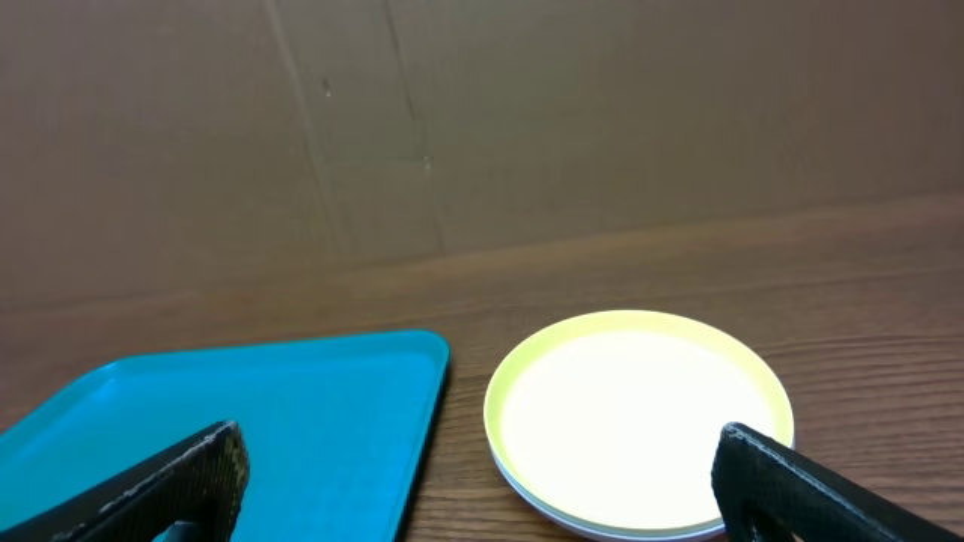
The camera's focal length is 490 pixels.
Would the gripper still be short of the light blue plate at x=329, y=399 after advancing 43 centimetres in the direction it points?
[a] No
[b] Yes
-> a
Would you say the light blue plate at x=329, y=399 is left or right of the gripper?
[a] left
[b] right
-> a
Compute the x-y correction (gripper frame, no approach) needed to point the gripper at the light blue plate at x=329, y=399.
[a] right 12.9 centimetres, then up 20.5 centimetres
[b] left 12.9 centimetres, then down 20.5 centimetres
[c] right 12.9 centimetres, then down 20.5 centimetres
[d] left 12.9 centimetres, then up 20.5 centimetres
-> b
